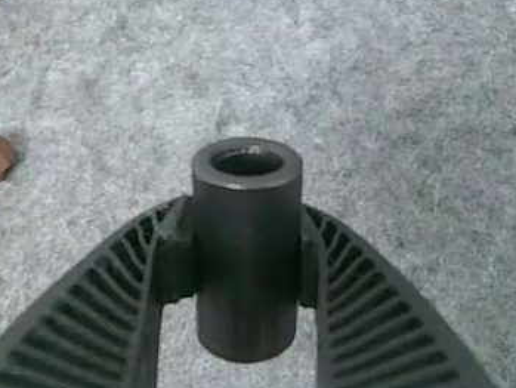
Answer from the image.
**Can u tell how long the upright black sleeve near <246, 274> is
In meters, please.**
Around 0.041m, longest side.

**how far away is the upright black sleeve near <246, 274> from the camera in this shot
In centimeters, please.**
Looks like 11.9cm.

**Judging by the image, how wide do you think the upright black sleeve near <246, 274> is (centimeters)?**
Around 1.9cm, I'd say.

